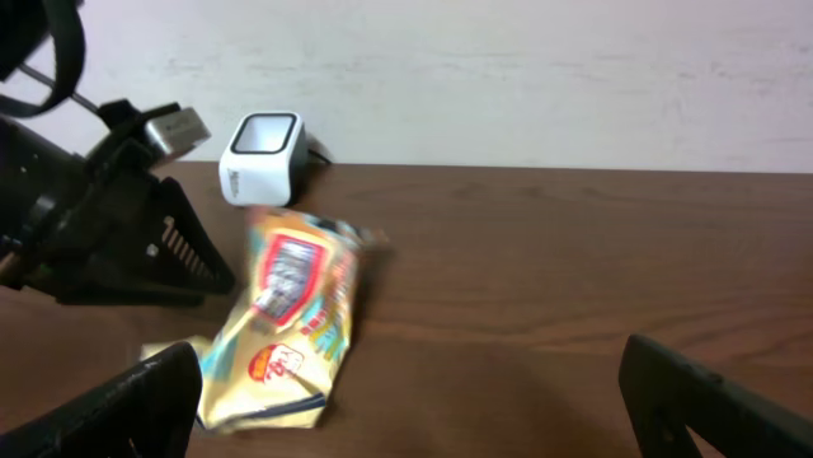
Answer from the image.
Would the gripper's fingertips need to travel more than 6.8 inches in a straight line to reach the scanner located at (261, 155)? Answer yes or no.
Yes.

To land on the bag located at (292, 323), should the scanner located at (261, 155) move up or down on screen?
down

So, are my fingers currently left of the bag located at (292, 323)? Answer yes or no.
No.

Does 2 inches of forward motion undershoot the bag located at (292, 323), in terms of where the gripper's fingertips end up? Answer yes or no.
Yes.

